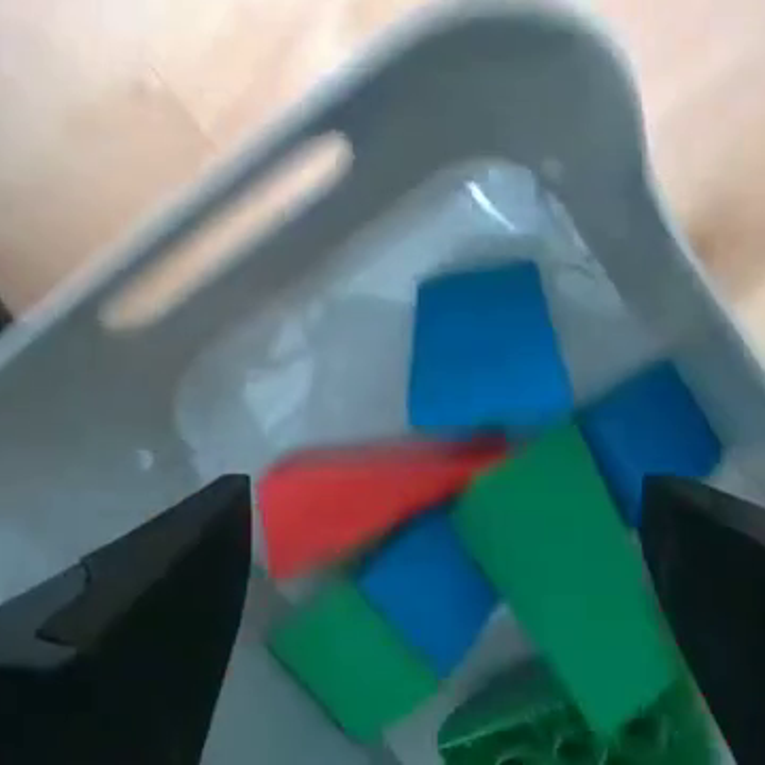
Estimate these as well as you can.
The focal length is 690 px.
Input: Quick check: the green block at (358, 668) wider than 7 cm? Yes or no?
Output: No
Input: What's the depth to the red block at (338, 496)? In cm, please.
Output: 17.0 cm
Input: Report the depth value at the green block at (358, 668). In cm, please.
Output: 17.7 cm
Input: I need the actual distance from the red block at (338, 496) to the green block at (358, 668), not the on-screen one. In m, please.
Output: 0.046 m
